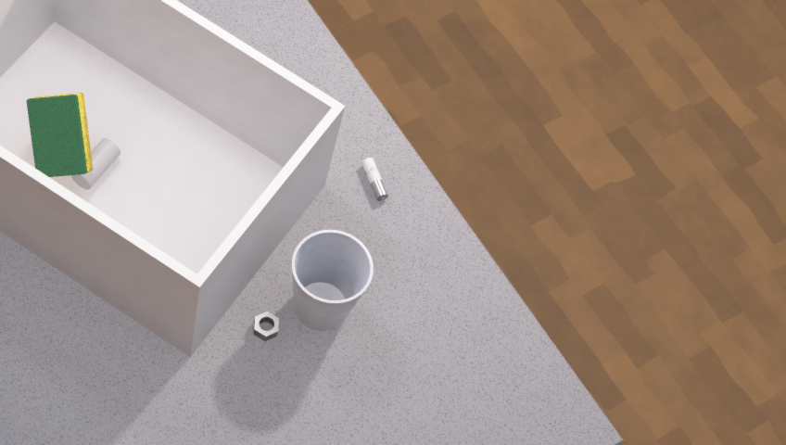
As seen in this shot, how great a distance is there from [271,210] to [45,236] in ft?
0.784

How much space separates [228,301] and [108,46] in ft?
1.133

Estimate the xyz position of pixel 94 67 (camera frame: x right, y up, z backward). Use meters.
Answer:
(-0.342, 0.178, -1.839)

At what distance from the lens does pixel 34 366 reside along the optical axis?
65.39 inches

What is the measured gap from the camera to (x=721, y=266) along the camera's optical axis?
292.8cm

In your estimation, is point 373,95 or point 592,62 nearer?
point 373,95

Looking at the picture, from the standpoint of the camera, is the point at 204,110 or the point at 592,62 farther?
the point at 592,62

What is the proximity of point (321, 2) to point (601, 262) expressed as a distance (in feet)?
2.393

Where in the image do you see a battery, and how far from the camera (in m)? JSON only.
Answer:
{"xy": [374, 179], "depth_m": 1.817}

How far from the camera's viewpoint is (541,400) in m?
1.737

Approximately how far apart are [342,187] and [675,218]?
4.192ft

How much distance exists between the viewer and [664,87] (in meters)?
3.097

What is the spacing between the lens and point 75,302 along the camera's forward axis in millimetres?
1702

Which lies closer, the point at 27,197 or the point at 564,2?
the point at 27,197

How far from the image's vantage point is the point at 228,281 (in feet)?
5.406

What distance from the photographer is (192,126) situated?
182.3cm

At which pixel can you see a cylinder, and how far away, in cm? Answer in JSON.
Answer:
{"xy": [100, 163], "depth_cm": 175.5}

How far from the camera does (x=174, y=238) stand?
175.3 centimetres

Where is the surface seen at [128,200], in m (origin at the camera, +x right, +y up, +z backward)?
(-0.291, 0.024, -1.766)
